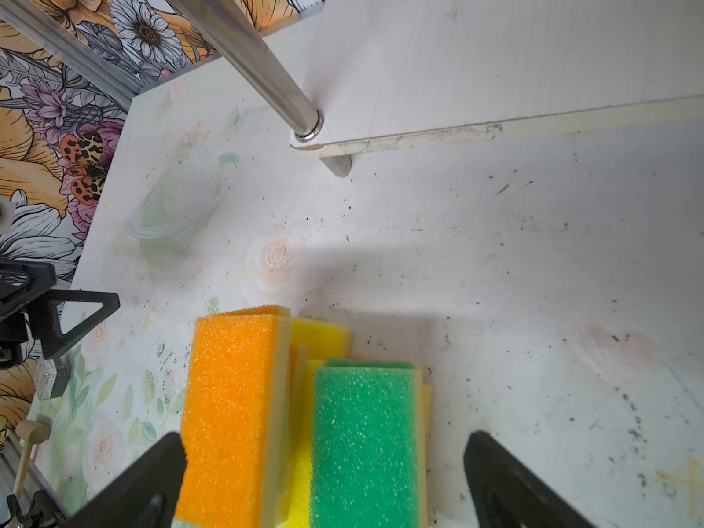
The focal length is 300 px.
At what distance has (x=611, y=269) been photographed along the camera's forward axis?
0.678 feet

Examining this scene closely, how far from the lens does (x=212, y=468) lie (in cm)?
16.3

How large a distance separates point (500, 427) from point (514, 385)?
1.11 inches

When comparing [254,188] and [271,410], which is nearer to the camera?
[271,410]

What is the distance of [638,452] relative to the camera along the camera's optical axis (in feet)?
0.585

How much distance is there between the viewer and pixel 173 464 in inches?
3.16

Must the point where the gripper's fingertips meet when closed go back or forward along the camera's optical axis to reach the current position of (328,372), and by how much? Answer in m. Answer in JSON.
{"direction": "forward", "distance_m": 0.106}

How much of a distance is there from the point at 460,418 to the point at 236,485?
155 millimetres

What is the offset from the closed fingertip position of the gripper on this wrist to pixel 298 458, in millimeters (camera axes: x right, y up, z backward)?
(-31, -77, -113)

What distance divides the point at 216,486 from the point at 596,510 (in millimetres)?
219

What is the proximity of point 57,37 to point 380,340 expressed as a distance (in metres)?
0.832

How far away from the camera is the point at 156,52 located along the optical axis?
570mm

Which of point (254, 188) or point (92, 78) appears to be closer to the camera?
point (254, 188)

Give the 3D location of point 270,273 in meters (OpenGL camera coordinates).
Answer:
(-0.093, -0.011, -0.327)

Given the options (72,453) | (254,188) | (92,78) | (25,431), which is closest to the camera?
(254,188)

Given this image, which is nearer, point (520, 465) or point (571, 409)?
point (520, 465)

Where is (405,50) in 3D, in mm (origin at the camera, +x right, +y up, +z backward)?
(39, 153, -240)

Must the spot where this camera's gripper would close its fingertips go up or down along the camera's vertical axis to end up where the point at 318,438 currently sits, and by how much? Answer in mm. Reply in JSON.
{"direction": "down", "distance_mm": 53}

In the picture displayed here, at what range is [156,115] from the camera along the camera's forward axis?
561 mm

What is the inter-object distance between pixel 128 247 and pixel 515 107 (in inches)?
22.43

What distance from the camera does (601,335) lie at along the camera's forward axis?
0.654 feet

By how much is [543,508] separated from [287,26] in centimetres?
57.4

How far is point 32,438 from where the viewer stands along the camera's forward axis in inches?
16.87

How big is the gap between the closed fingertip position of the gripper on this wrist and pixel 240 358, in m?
0.104

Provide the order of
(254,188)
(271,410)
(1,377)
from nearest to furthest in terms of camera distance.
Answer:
(271,410), (254,188), (1,377)

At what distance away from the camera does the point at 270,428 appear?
163mm

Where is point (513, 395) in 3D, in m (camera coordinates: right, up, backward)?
(0.108, -0.084, -0.208)
